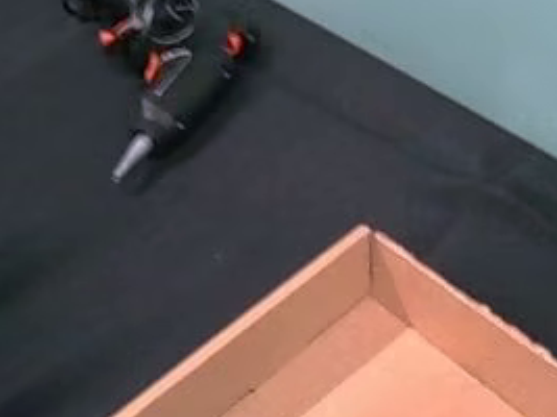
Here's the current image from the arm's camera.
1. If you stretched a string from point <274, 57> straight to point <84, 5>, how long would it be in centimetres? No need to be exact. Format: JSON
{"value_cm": 11}
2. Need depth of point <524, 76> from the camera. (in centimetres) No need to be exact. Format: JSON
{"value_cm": 74}
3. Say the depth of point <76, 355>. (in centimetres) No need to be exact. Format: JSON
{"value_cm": 33}
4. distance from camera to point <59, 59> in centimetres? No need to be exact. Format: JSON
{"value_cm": 46}
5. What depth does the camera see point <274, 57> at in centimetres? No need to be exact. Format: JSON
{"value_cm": 45}
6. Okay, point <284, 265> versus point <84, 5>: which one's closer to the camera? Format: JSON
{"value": "point <284, 265>"}
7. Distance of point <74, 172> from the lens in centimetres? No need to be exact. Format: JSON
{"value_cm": 40}
